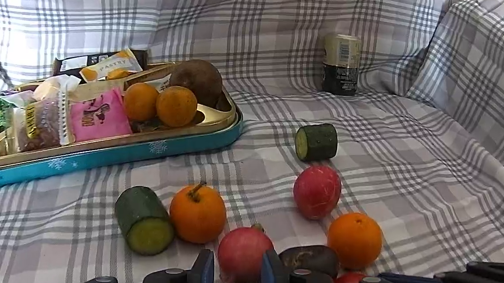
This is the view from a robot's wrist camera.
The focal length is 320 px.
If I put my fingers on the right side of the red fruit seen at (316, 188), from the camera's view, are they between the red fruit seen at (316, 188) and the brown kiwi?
no
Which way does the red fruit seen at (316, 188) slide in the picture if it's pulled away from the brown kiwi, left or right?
right
